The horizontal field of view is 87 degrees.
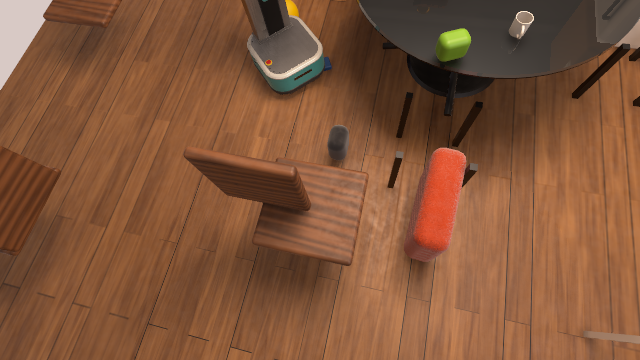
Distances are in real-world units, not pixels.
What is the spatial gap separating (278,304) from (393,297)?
658mm

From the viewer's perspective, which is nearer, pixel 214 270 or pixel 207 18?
pixel 214 270

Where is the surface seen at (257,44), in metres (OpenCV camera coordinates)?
(-0.431, -0.935, 2.345)

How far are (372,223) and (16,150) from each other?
2.653 m

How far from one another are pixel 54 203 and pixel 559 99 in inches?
136.95

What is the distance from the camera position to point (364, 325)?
1.879 metres

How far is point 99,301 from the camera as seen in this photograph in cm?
206.5

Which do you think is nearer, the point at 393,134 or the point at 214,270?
the point at 214,270

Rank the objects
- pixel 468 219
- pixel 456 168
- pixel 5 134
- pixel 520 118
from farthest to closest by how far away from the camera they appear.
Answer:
pixel 5 134
pixel 520 118
pixel 468 219
pixel 456 168

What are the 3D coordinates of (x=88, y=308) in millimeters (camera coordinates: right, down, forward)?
(-1400, 777, 2056)

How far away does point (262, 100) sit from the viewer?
8.109ft

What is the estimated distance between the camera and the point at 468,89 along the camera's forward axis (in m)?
2.319

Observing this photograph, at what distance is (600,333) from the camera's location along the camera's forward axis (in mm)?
1647

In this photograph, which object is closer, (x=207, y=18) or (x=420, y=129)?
(x=420, y=129)

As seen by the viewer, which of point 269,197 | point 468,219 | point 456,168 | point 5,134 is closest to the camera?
point 269,197

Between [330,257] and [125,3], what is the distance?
9.666 ft

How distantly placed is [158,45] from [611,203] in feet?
10.965

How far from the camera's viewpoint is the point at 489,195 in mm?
2069

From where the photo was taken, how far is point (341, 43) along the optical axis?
2.588 meters

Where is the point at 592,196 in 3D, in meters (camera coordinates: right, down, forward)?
(1.611, 0.098, 2.010)

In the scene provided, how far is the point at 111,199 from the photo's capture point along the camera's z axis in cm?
230.2

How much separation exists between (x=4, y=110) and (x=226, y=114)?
181.3 cm

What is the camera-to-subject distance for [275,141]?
7.682ft
